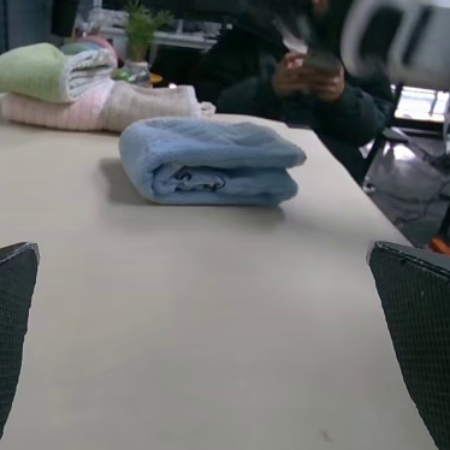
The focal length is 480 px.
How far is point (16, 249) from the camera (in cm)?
9.1
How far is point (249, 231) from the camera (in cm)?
37.2
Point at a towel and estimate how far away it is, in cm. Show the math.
Position in the image: (179, 160)
Edges: (121, 160), (302, 163)
Apparent span = √((302 - 121)² + (163 - 160)²) = 181 px
Actual span ≈ 16.0 cm
Distance from the camera = focal length · actual span / apparent span = 480 · 16.0 / 181 = 42.4 cm
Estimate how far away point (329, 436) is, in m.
0.195
